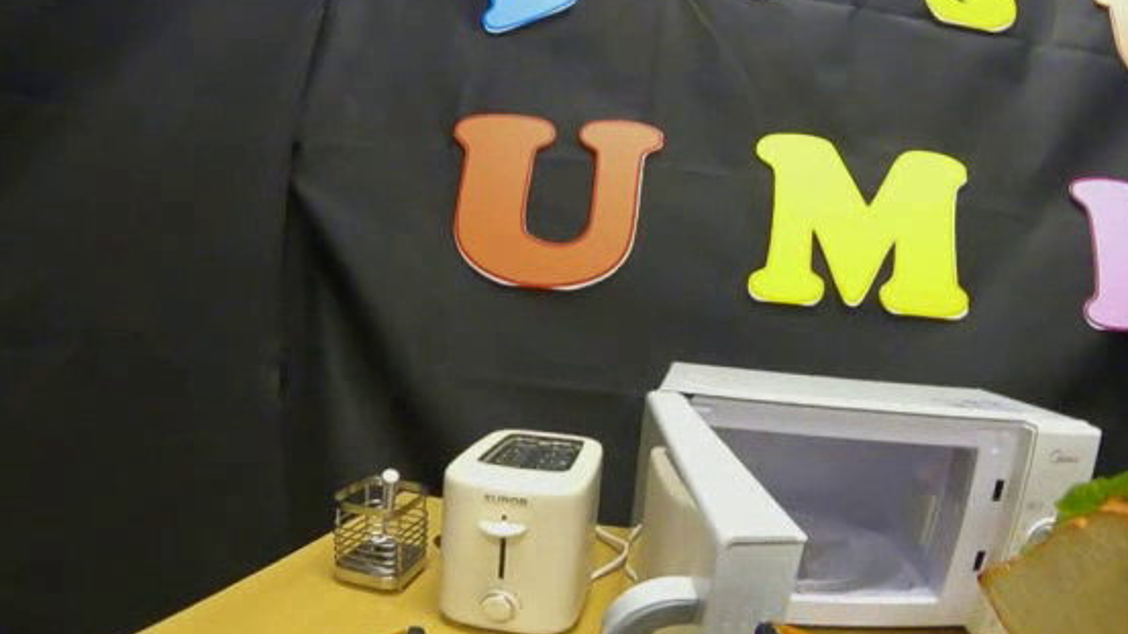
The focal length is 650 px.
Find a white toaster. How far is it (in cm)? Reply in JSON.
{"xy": [523, 478], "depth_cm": 49.5}
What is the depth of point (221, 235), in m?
0.772
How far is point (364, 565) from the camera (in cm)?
55.2
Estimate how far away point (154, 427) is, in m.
0.696
